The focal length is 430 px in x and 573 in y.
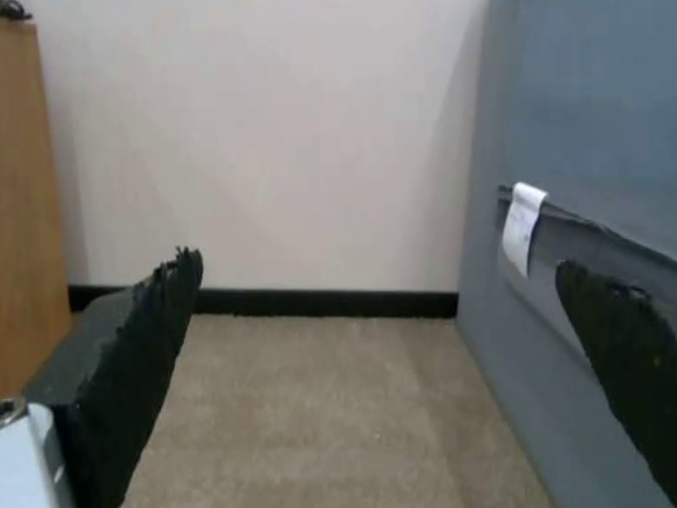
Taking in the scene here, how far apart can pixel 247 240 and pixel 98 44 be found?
0.401 metres

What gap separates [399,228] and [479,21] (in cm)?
35.7

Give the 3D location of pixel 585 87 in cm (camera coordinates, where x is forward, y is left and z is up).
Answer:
(73.8, -43.4, 21.9)

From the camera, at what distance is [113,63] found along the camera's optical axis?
2.710 ft

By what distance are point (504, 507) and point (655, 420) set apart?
0.552m

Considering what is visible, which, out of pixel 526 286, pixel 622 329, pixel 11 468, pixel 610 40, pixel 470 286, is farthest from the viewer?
pixel 470 286

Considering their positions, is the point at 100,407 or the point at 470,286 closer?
the point at 100,407

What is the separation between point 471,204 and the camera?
0.904 metres

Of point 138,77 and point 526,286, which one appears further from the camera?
point 138,77

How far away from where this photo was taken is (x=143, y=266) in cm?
91.2

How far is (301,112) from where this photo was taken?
2.870 ft

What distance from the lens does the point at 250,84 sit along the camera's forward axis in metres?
0.856

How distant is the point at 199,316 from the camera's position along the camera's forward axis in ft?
3.042

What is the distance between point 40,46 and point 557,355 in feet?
3.200

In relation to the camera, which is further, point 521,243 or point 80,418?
point 521,243

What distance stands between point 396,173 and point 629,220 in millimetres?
516

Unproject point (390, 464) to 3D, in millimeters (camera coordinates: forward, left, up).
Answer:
(611, -77, -232)

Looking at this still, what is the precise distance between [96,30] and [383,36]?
1.824ft

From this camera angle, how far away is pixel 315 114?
878 mm

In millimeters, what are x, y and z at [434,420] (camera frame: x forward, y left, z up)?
(702, -161, -210)

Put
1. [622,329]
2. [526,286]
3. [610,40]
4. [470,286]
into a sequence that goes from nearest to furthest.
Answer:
1. [622,329]
2. [526,286]
3. [610,40]
4. [470,286]

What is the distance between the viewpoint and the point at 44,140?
745 mm

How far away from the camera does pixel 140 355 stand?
0.292 feet
